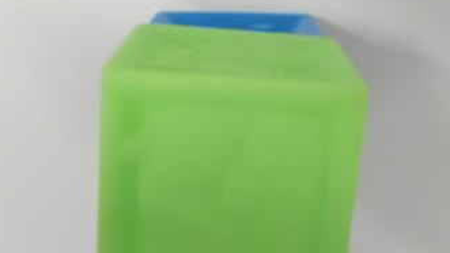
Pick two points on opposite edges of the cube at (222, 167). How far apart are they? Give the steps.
Physical span: about 5.3 cm
Endpoints: (100, 160), (357, 176)
Span in the image = sqrt((357 - 100)^2 + (176 - 160)^2) = 257 px
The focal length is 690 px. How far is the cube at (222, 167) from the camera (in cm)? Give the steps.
Distance from the camera = focal length * physical span / span in the image = 690 * 5.3 / 257 = 14.2 cm
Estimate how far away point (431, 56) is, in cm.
23.8
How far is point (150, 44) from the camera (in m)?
0.17
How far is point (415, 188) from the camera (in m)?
0.25
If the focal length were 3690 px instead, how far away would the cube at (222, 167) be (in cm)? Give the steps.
Distance from the camera = focal length * physical span / span in the image = 3690 * 5.3 / 257 = 76.1 cm
